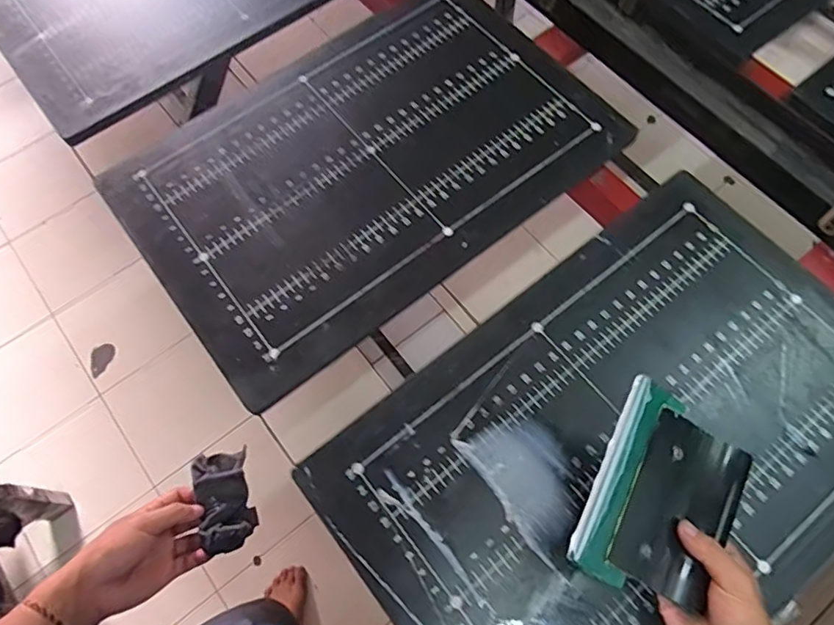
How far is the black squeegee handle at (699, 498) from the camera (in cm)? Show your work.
Edges: (710, 434), (653, 593)
Physical size ≈ 14.2 cm
Size in the image = √((710 − 653)² + (593 − 434)²) = 169 px
Focal length ≈ 560 px
Distance from the camera = focal length × physical size / size in the image = 560 × 14.2 / 169 = 47.1 cm
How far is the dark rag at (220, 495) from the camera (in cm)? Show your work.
Edges: (216, 453), (233, 552)
Physical size ≈ 10.4 cm
Size in the image = √((233 − 216)² + (552 − 453)²) = 100 px
Distance from the camera = focal length × physical size / size in the image = 560 × 10.4 / 100 = 58.2 cm
